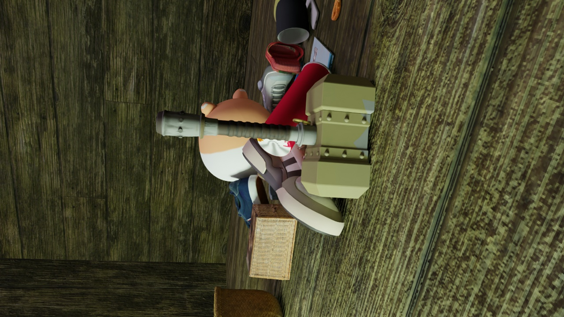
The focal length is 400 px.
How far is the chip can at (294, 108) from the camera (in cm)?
78.6
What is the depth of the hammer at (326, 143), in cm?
64.0
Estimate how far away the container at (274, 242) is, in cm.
112.2
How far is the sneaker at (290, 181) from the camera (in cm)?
77.8
